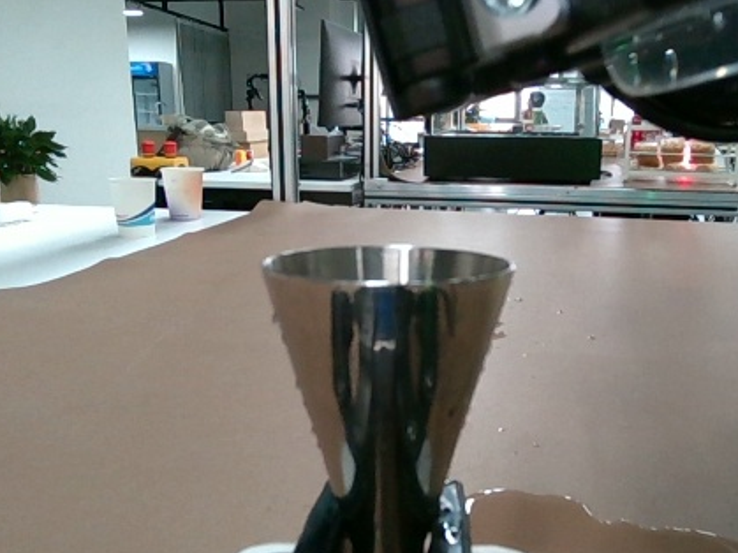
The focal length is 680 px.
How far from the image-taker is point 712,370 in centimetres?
45.5

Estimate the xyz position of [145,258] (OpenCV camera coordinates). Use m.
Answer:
(-0.265, -0.022, 0.845)

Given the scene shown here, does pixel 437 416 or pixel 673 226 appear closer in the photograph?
pixel 437 416

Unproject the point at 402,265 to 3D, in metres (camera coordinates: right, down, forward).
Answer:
(0.007, -0.002, 0.136)

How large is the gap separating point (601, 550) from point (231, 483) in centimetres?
17.0

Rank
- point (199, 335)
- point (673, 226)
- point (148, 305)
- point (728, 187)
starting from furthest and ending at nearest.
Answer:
point (728, 187) → point (673, 226) → point (148, 305) → point (199, 335)

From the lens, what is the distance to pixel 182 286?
2.311 feet

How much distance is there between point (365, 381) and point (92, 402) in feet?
1.190

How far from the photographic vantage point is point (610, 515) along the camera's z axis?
288mm

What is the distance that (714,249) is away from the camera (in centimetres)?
88.8

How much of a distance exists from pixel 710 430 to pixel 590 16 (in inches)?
12.29

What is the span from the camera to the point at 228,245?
91.9cm

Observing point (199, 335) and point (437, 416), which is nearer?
point (437, 416)

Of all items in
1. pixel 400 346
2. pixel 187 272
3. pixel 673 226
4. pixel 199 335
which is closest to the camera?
pixel 400 346

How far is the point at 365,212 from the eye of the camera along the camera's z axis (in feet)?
4.019

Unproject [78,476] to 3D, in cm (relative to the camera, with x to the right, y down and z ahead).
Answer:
(-13.7, 9.5, 33.7)

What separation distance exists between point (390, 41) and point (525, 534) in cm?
21.6

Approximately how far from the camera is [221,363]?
1.588 ft

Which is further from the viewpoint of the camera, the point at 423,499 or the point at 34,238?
the point at 34,238

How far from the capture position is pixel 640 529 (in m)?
0.277

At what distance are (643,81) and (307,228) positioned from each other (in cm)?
94.3

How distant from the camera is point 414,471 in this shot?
4.47 inches

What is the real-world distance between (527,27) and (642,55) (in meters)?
0.023
